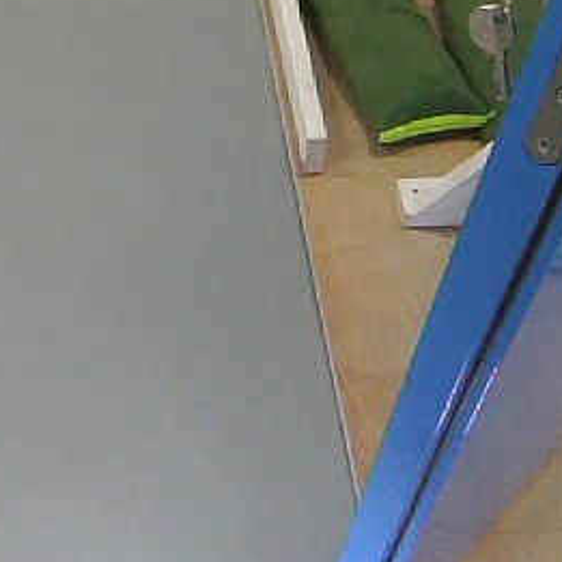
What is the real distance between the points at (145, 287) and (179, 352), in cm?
13.0
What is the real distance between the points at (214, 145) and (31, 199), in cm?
33.2
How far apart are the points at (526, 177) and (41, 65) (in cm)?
146.3
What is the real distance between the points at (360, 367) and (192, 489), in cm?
30.1
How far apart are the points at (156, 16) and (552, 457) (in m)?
1.11
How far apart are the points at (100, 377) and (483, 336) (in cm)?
91.7
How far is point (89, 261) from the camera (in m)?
1.67
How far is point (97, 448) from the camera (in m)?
1.46
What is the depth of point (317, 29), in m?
1.97
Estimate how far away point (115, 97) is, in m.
1.90
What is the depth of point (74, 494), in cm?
141.7
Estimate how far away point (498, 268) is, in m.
0.61
